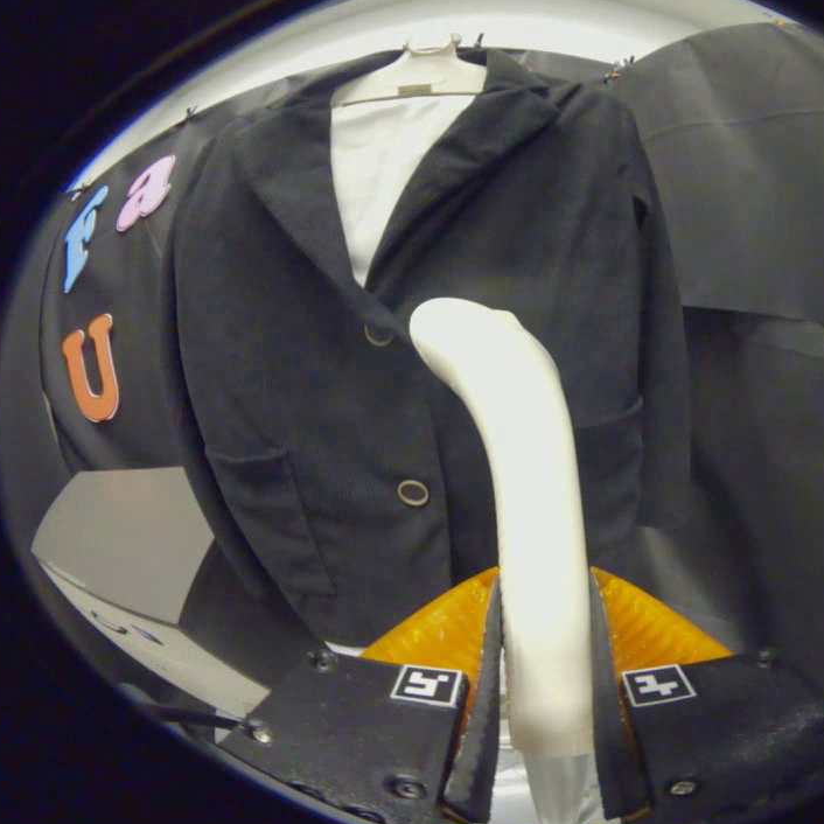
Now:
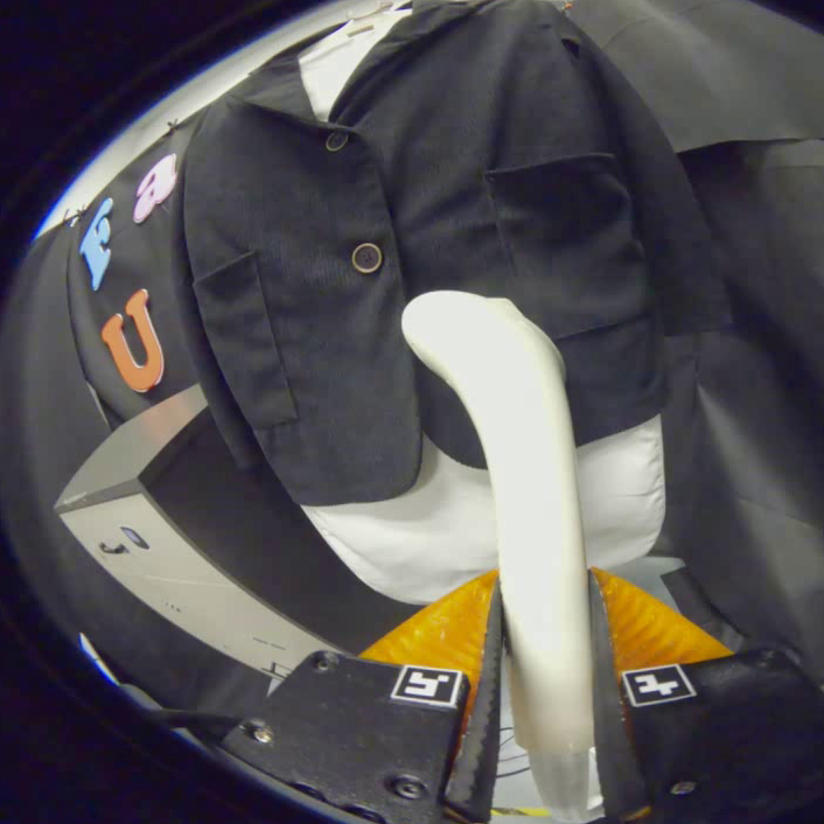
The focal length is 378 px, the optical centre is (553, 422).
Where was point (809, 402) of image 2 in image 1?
[738, 541]
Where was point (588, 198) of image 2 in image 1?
[612, 452]
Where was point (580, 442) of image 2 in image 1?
hidden
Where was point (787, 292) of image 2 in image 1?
[739, 457]
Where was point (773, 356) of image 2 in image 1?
[713, 501]
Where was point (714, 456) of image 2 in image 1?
[646, 565]
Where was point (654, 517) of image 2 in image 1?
hidden
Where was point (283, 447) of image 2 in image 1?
[316, 610]
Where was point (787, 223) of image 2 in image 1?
[757, 401]
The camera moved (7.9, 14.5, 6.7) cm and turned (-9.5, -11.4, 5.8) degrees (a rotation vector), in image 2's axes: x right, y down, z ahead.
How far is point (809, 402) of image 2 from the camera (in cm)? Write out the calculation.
Match in image 1: (738, 541)
Lens distortion: too large to triangulate
Depth by eye ≈ 46.7 cm
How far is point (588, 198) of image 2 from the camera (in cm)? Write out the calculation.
Match in image 1: (612, 452)
Lens distortion: too large to triangulate
Depth by eye ≈ 21.2 cm
